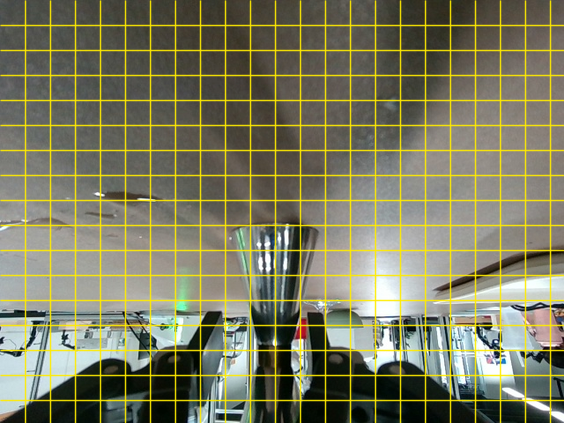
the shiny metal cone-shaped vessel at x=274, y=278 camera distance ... 13.8 centimetres
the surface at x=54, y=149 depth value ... 8.2 centimetres
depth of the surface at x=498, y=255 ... 21.4 centimetres
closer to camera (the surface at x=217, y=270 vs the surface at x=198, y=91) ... the surface at x=198, y=91
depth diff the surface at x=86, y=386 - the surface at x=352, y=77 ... 4.2 centimetres
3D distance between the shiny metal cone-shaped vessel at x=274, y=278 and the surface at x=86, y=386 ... 7.1 centimetres
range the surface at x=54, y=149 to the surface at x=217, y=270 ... 18.9 centimetres
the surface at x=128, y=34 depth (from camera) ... 5.0 centimetres
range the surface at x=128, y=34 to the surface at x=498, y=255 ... 23.4 centimetres
